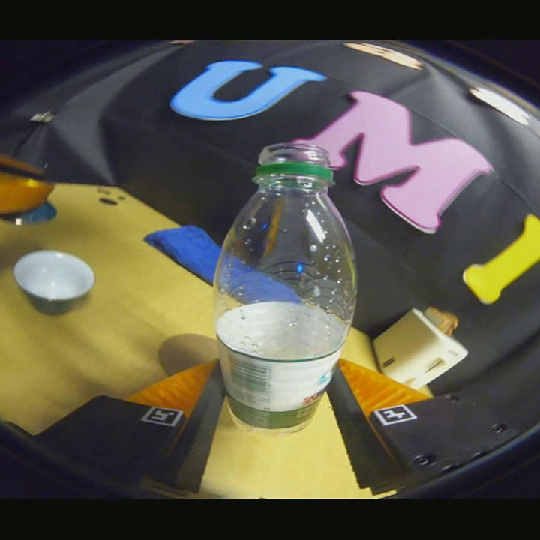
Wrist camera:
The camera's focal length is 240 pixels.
To pick up the bottle located at (285, 276), how wide is it across? Report lengths in inches. Digits only.
2.5

What's the distance from my viewpoint to the bottle located at (285, 276)? Report lengths in inches. Digits only.
3.6

